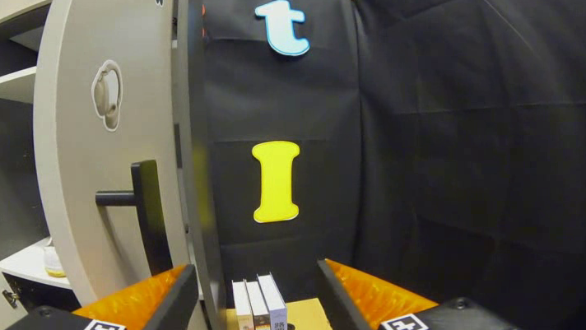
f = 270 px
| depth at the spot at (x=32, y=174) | 0.454 m. |
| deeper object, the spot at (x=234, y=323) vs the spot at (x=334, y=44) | The spot at (x=334, y=44). |
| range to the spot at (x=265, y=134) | 0.867 m. |
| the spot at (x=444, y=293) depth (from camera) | 0.673 m. |
